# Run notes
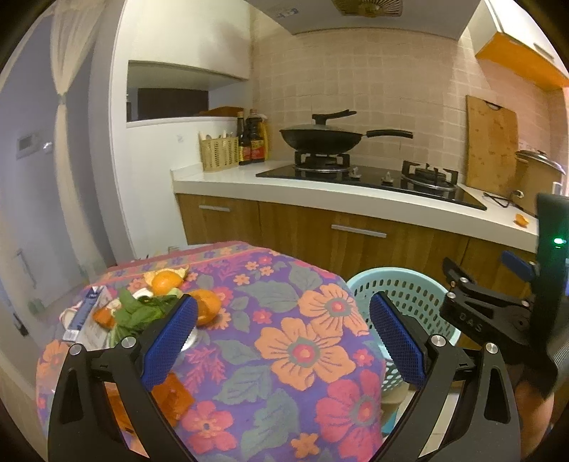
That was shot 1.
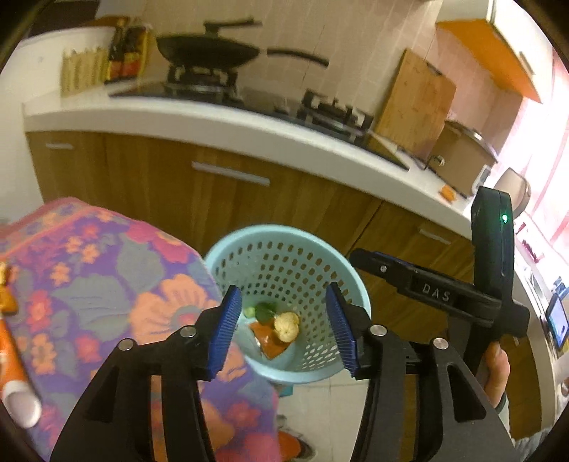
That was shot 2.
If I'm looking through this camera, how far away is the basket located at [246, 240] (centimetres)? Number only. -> 37.0
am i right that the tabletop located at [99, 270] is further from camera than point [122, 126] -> No
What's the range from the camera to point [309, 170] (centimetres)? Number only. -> 35.2
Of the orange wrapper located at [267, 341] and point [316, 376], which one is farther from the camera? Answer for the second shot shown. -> orange wrapper located at [267, 341]
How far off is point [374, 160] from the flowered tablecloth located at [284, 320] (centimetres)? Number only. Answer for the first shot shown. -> 91.8
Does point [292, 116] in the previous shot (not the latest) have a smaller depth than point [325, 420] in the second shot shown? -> No
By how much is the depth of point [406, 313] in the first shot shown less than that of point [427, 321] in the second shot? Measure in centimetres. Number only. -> 29.6
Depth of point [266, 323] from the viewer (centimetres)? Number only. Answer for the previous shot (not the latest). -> 28.9
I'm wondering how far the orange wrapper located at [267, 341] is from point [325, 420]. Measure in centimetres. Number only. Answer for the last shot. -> 59.2
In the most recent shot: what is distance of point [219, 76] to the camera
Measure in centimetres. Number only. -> 49.3
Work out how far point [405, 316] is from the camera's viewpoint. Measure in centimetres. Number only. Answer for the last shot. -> 72.7
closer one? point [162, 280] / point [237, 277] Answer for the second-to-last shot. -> point [162, 280]
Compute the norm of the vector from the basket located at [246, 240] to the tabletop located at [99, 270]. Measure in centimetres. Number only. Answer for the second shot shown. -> 24.1
